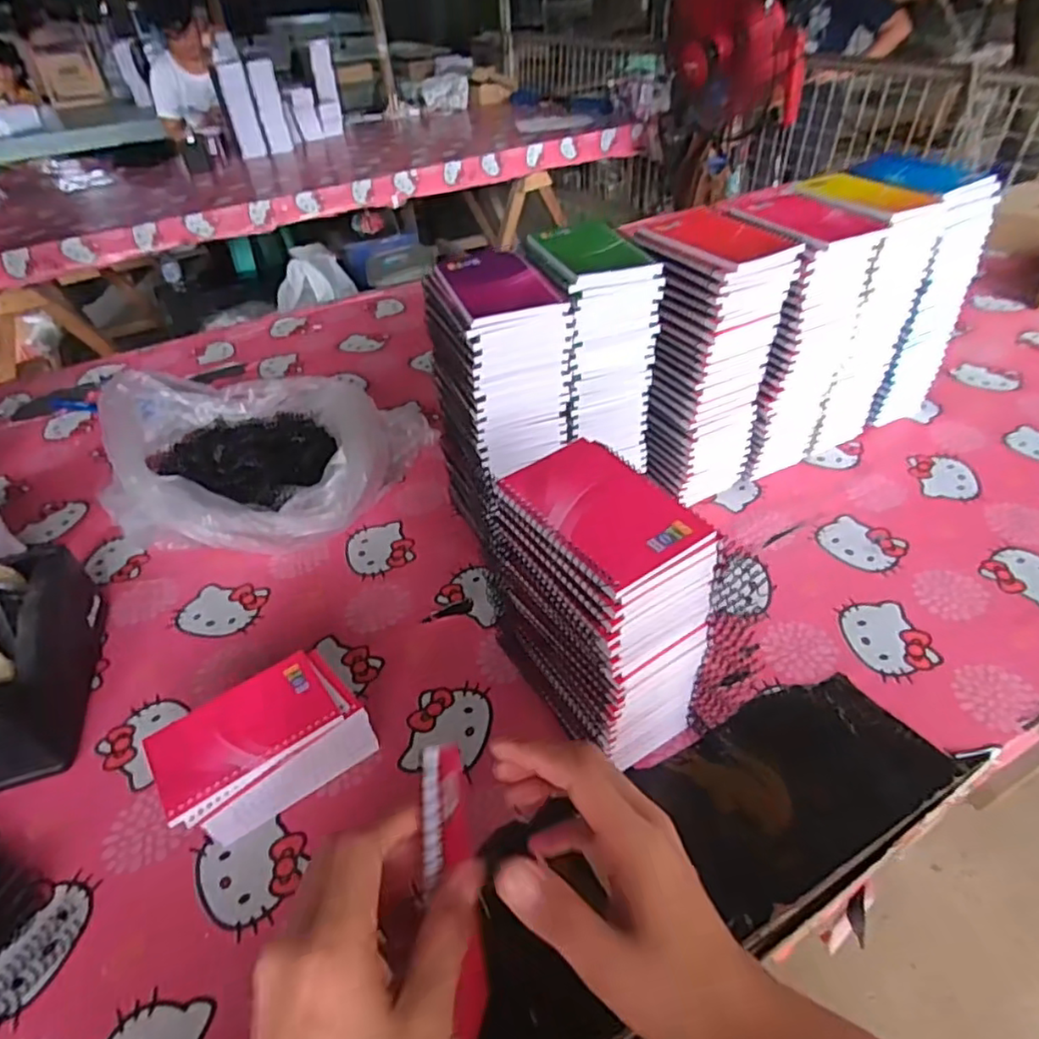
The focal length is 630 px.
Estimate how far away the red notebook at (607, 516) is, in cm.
41.5
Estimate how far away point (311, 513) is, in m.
0.710
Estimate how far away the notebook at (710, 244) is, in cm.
59.0
